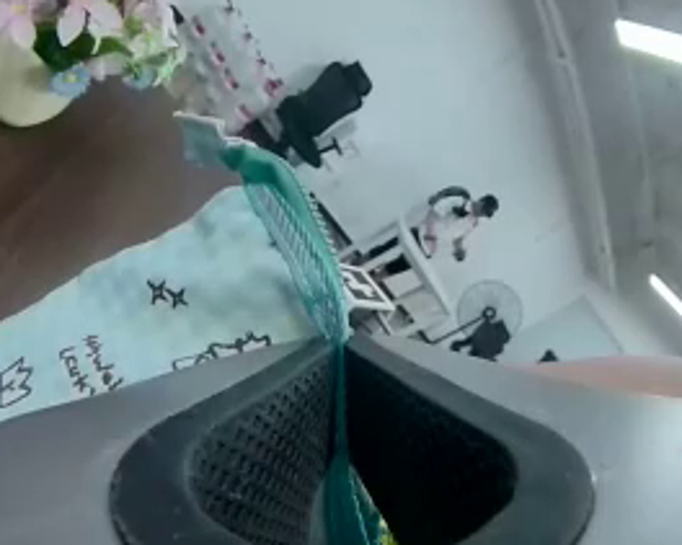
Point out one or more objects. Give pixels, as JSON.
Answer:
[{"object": "mesh", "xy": [293, 241]}]

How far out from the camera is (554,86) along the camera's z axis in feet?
11.20

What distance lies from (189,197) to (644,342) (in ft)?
19.39

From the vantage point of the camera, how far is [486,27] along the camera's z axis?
2.94m

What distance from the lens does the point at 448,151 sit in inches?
146.80

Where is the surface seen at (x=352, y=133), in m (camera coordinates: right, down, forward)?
(0.107, -1.193, 3.226)

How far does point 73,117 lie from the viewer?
1.187 ft

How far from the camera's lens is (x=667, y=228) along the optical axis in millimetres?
4319

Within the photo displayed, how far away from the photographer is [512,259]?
4.90 metres

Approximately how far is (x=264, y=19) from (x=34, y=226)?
313.2cm

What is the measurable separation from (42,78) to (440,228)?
384.6cm

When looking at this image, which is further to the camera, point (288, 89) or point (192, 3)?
point (288, 89)

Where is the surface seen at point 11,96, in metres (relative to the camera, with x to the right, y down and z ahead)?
(-0.285, -0.130, 0.249)

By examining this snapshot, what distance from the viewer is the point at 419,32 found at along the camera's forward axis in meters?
2.90

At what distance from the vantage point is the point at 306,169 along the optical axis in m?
3.33

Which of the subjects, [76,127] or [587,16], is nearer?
[76,127]

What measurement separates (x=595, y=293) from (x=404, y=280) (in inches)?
130.36

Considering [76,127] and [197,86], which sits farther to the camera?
[197,86]
